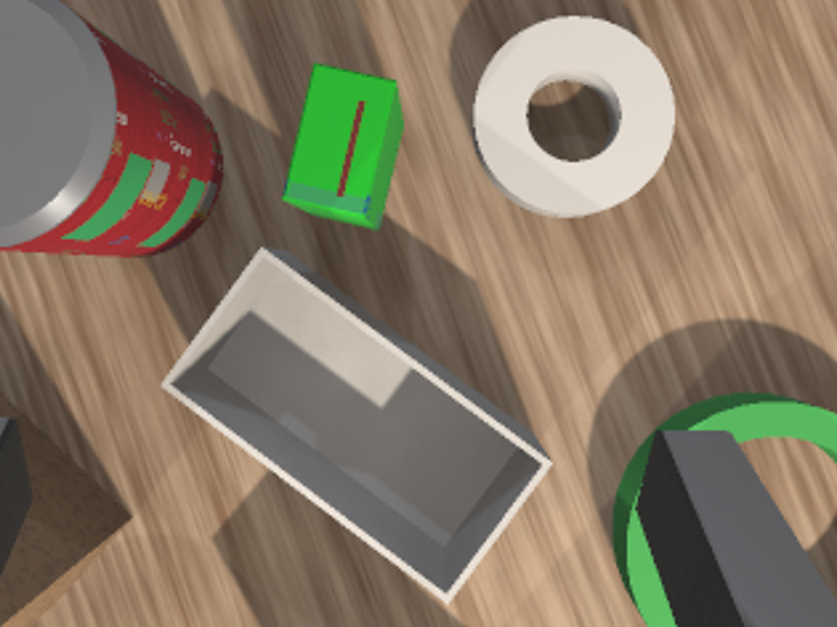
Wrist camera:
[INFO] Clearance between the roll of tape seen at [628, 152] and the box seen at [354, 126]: 2.4 cm
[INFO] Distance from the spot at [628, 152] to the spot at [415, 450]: 12.8 cm
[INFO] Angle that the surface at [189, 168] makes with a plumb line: 0 degrees
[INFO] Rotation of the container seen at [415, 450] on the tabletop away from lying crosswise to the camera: 36 degrees
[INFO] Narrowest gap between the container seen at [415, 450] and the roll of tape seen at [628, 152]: 6.3 cm
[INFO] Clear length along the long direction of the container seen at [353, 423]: 10.7 cm
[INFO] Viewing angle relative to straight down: 3 degrees
